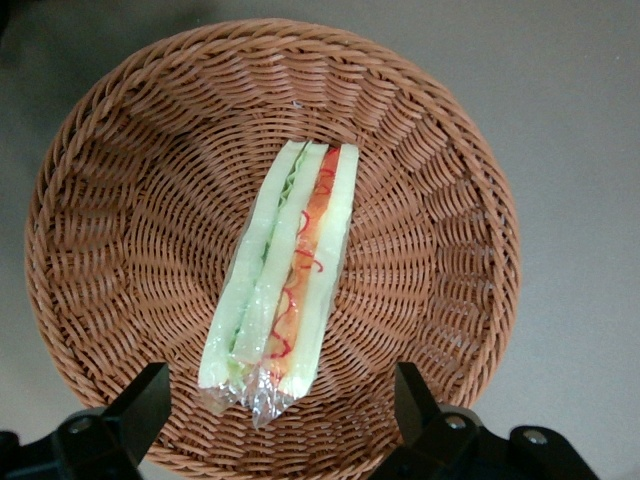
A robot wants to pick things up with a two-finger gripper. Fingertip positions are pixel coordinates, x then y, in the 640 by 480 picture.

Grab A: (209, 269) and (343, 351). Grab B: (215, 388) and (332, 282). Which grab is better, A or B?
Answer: A

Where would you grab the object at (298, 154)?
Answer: [[181, 307], [366, 307]]

